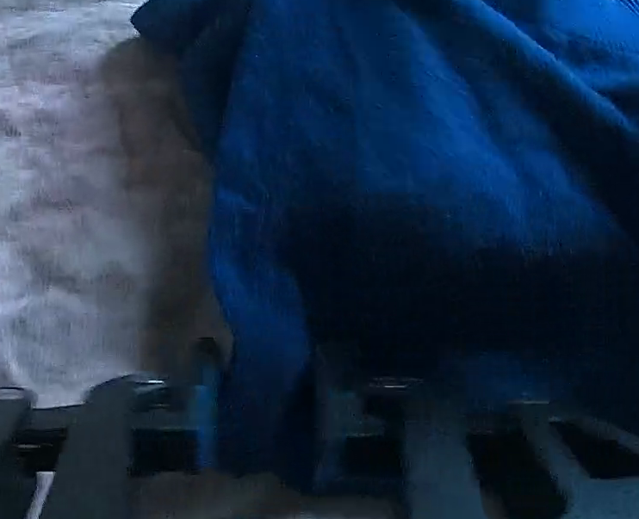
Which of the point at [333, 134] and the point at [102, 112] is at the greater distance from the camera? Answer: The point at [102, 112], I'd say.
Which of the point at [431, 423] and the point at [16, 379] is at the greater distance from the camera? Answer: The point at [16, 379], I'd say.
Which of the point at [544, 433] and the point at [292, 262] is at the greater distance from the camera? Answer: The point at [292, 262], I'd say.
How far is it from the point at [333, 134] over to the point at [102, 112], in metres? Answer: 0.09 m
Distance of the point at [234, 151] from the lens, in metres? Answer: 0.16 m.
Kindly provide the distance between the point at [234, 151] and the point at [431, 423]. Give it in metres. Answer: roughly 0.10 m
